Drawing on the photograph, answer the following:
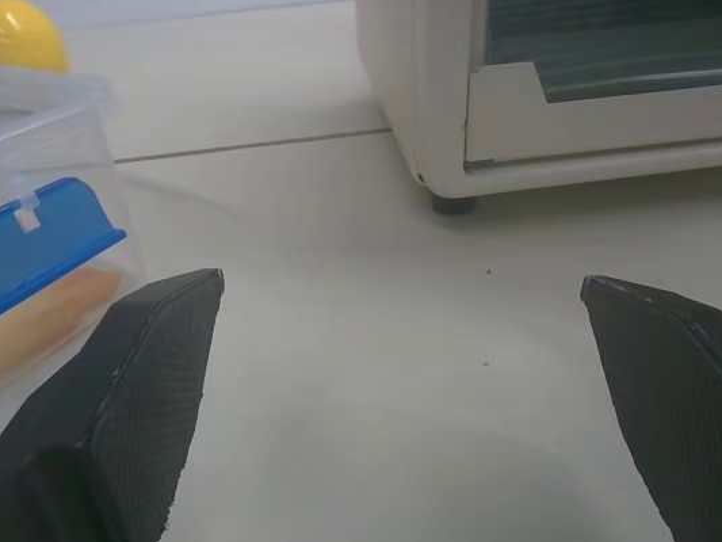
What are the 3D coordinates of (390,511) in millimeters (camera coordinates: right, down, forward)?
(7, 53, 117)

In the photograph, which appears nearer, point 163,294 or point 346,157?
point 163,294

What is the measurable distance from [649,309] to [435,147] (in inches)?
4.09

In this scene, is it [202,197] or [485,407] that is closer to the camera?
[485,407]

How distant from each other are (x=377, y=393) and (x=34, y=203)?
104 mm

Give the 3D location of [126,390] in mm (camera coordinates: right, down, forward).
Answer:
(-28, 14, 64)

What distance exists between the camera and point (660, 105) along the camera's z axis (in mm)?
167

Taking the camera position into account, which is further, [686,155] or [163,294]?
[686,155]

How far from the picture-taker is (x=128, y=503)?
6.4cm

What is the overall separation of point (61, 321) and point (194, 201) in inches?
3.39

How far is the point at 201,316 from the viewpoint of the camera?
0.291 feet

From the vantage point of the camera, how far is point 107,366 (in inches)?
2.55

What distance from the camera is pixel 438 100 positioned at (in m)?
0.162

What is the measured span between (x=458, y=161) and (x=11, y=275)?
0.133 metres

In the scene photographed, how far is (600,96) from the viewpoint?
0.164 metres

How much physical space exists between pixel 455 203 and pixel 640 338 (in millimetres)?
126

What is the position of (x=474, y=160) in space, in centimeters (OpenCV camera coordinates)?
(3.7, -3.6, 17.5)

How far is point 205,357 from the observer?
3.59 inches

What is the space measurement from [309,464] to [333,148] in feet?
0.570

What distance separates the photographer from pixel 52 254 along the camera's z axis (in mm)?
144

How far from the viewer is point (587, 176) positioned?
0.586 feet

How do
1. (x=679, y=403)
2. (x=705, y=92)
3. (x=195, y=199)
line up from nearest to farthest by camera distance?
(x=679, y=403) < (x=705, y=92) < (x=195, y=199)

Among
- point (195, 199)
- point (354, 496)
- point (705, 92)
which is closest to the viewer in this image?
point (354, 496)
